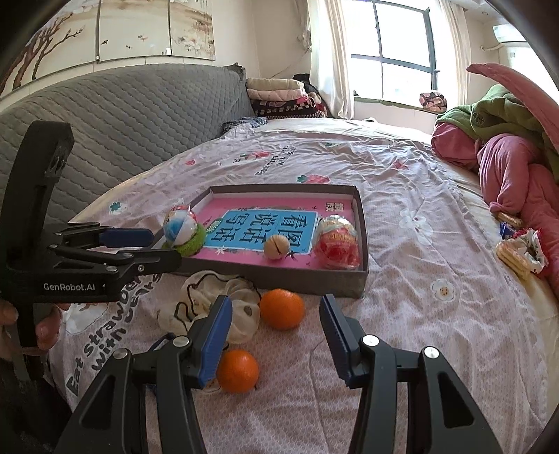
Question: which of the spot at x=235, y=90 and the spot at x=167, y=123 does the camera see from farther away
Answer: spot at x=235, y=90

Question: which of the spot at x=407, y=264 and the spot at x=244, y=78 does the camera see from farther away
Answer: spot at x=244, y=78

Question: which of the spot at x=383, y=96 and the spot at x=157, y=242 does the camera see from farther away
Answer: spot at x=383, y=96

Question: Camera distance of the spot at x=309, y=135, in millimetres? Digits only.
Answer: 829

